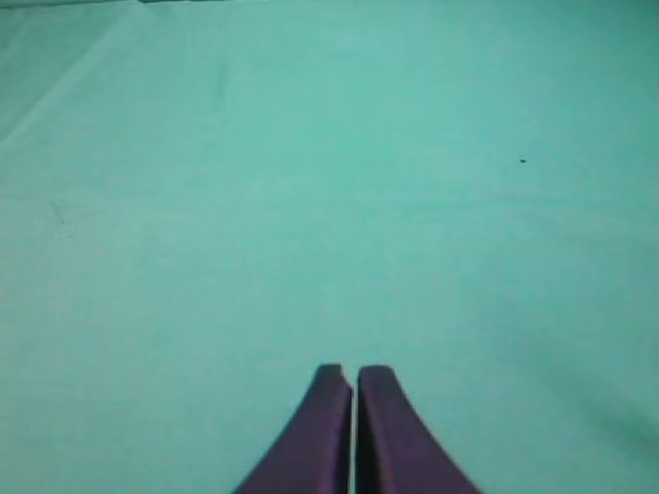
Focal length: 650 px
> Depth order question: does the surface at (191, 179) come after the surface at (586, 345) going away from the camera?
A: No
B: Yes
B: Yes
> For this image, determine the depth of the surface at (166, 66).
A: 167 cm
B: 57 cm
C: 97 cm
B: 57 cm
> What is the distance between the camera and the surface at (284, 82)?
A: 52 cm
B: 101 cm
A: 52 cm
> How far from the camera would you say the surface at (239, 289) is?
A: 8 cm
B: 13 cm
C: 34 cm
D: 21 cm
C: 34 cm
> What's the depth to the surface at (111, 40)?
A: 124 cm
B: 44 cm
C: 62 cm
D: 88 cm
C: 62 cm
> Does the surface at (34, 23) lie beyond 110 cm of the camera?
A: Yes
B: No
B: No
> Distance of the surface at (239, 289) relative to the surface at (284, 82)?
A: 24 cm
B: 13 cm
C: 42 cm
A: 24 cm
